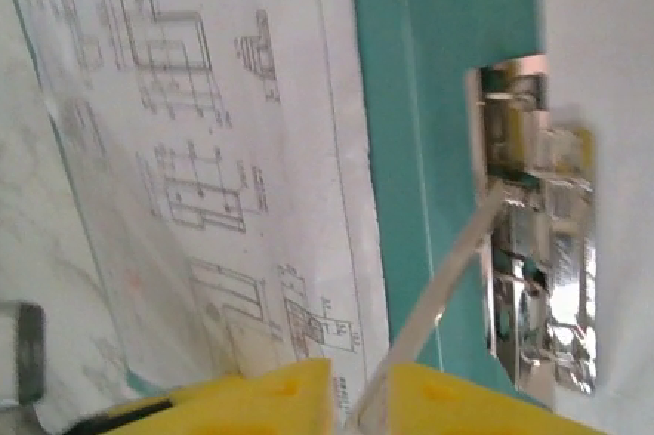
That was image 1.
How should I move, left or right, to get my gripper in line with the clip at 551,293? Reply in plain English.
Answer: Right!
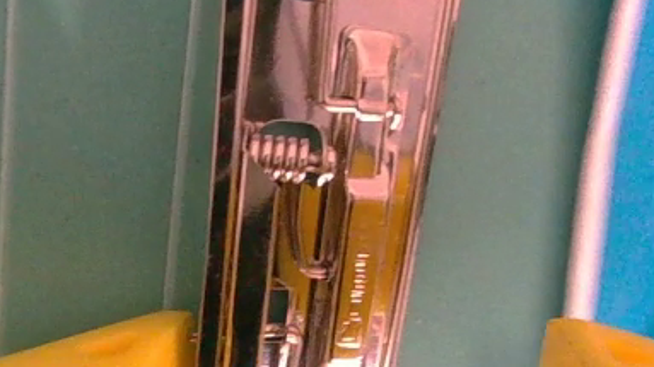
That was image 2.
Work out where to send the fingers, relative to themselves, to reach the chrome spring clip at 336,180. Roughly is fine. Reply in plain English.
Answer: That's 0 inches to the left, 1 inch up and 0 inches forward.
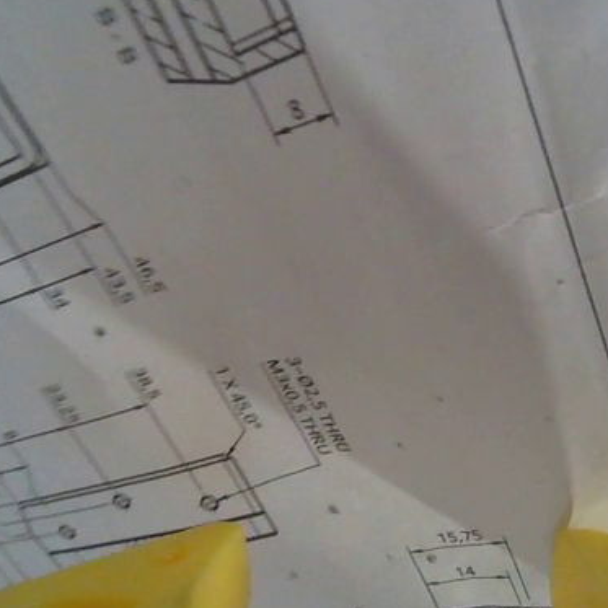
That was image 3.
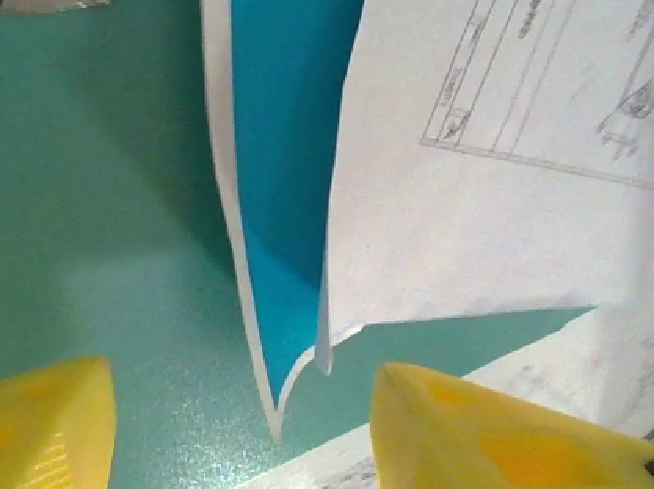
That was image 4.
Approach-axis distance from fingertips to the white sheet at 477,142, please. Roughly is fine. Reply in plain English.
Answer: Roughly 2 inches.
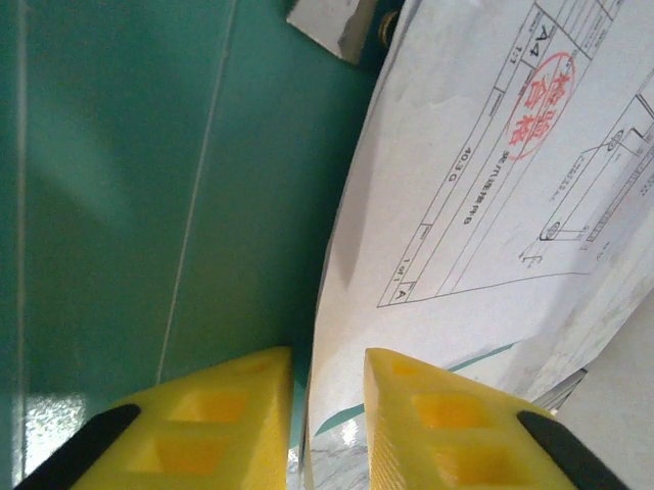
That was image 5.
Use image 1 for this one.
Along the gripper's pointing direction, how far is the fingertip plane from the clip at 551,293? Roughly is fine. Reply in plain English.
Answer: That'd be 2 inches.
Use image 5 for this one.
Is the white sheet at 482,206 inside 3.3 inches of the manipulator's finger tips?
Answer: Yes.
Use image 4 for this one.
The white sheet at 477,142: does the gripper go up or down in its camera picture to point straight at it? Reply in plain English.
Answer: I'd say up.
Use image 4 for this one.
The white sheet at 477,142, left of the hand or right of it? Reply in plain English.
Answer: The white sheet at 477,142? right.
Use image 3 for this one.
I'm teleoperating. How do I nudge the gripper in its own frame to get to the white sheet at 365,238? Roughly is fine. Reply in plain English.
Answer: Estimate: 0 inches to the left, 2 inches up and 0 inches forward.
